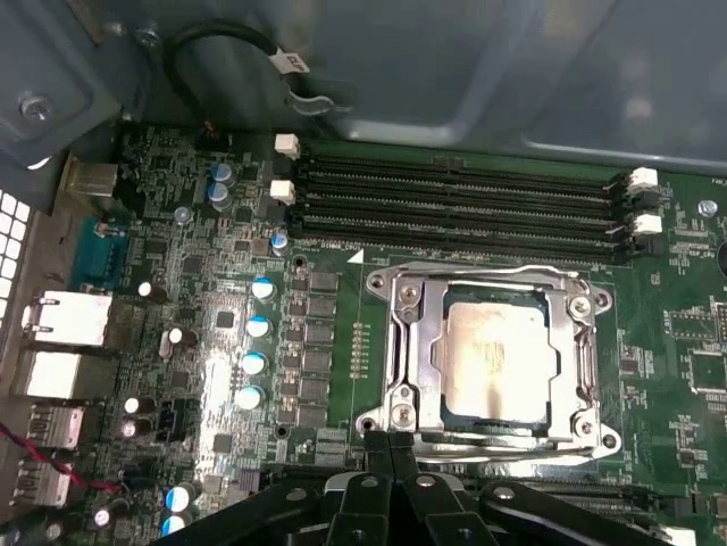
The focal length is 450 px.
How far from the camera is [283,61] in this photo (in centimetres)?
15.6

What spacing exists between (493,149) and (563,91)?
4.2 cm

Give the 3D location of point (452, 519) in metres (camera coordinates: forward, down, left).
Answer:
(0.092, 0.050, -0.019)

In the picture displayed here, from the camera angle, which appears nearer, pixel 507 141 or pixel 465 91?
pixel 465 91

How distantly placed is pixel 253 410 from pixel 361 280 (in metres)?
0.065

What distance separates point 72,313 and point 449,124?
15.7cm

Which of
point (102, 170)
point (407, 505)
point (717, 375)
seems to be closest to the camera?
point (407, 505)

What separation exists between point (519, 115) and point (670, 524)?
0.517 feet

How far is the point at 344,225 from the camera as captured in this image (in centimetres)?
18.6

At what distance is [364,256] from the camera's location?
186 mm

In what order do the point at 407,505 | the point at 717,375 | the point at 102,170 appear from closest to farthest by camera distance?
the point at 407,505
the point at 102,170
the point at 717,375

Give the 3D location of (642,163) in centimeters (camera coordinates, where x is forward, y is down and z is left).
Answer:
(20.0, -5.1, -12.6)

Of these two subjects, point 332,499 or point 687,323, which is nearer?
point 332,499

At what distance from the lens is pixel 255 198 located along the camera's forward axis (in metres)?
0.189

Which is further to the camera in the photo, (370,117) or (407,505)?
(370,117)

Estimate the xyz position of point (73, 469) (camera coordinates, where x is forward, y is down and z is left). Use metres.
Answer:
(0.149, 0.064, 0.096)

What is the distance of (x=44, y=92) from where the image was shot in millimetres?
120

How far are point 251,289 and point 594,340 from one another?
0.451 ft

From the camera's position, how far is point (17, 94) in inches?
4.54

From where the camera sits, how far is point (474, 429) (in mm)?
171

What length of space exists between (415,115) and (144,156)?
0.115 meters

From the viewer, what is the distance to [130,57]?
0.470ft

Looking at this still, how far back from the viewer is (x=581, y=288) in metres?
0.184
